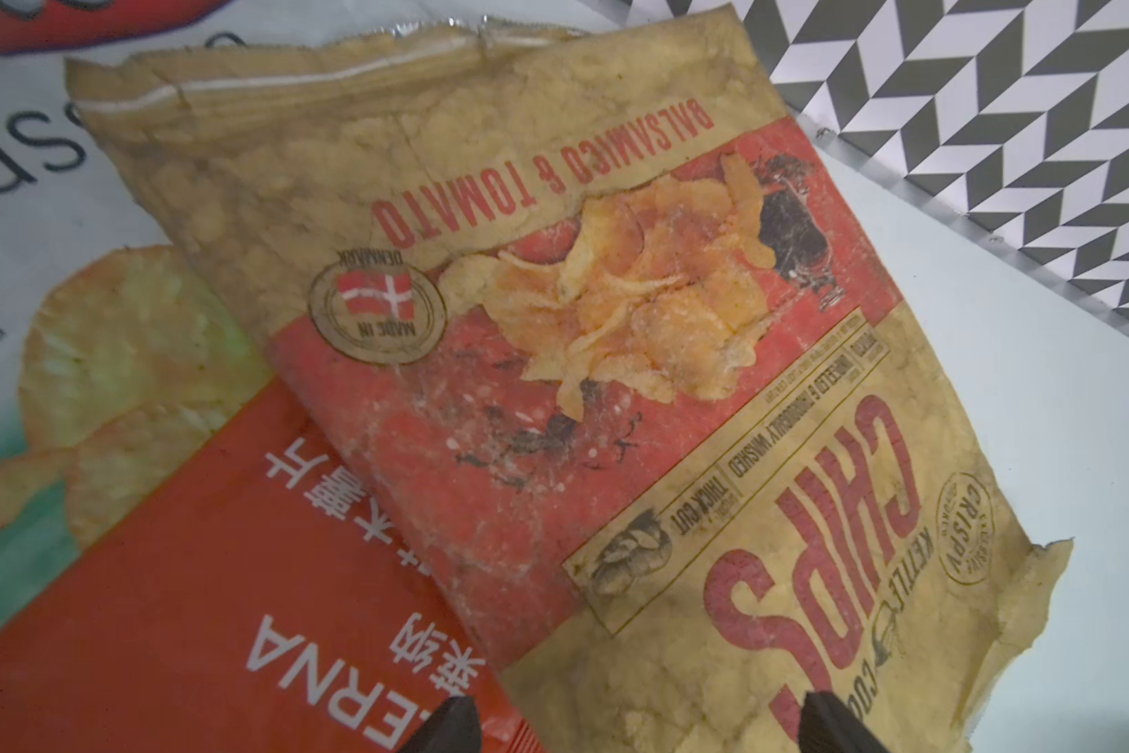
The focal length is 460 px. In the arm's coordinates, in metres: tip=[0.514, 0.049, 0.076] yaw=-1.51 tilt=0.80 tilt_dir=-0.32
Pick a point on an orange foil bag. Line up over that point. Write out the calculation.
Orange foil bag: at (231, 661)
Where the gripper would land: (576, 672)
Gap right in the image ≈ -0.078 m
Gap up in the image ≈ 0.004 m
Image right, in the arm's axes = (cos(yaw), sin(yaw)) = (cos(-1.51), sin(-1.51)) = (0.061, -0.998)
Image up, in the arm's axes = (-sin(yaw), cos(yaw)) = (0.998, 0.061)
Move = gap right * image right + gap up * image up = -0.078 * (0.061, -0.998) + 0.004 * (0.998, 0.061) = (-0.001, 0.078) m
Target = tip + move = (0.514, 0.049) + (-0.001, 0.078) = (0.513, 0.127) m
Distance to move = sqrt((-0.001)^2 + 0.078^2) = 0.078 m
Lined up to begin with (within 0.02 m)? 0.078 >= 0.02, so no
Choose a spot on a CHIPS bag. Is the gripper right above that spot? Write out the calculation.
CHIPS bag: at (553, 277)
Where the gripper would land: (576, 672)
Gap right in the image ≈ -0.007 m
Gap up in the image ≈ 0.102 m
Image right, in the arm's axes = (cos(yaw), sin(yaw)) = (cos(-1.51), sin(-1.51)) = (0.061, -0.998)
Image up, in the arm's axes = (-sin(yaw), cos(yaw)) = (0.998, 0.061)
Move = gap right * image right + gap up * image up = -0.007 * (0.061, -0.998) + 0.102 * (0.998, 0.061) = (0.101, 0.013) m
Target = tip + move = (0.514, 0.049) + (0.101, 0.013) = (0.615, 0.062) m
Distance to move = sqrt(0.101^2 + 0.013^2) = 0.102 m
Lined up (within 0.02 m)? 0.102 >= 0.02, so no
